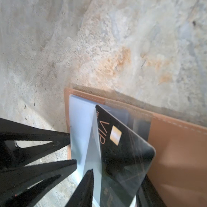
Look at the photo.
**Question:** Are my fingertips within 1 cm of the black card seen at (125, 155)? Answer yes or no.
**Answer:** No.

